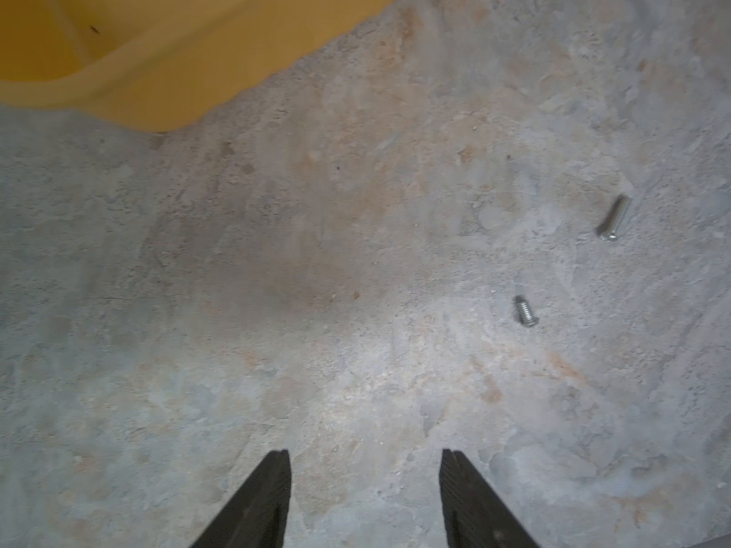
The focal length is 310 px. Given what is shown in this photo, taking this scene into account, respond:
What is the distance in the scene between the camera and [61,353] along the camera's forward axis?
164 mm

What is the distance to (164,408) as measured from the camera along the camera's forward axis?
0.168 metres

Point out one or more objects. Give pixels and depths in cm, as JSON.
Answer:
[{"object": "desktop", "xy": [368, 284], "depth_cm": 16.0}, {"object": "long screw", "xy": [614, 217], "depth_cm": 15.4}, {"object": "short screw", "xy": [527, 311], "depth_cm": 15.7}]

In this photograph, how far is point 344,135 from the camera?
15.2 cm

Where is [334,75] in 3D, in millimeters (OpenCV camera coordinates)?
(-15, -87, 148)

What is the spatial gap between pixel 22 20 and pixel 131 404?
0.169 meters

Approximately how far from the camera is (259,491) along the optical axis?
0.237 feet

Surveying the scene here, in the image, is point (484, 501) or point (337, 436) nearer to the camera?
point (484, 501)

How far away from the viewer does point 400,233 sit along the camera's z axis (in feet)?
0.515

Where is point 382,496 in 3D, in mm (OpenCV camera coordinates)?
(10, 122, 174)

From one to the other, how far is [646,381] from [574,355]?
0.045 meters

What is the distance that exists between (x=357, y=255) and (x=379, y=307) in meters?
0.028

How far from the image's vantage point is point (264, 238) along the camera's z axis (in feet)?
0.516

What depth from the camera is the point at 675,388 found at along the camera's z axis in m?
0.167

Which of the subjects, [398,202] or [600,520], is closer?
[398,202]

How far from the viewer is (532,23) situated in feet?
0.478

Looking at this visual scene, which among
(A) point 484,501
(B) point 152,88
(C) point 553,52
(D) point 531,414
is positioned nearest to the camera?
(A) point 484,501

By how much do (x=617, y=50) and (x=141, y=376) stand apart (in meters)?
0.284
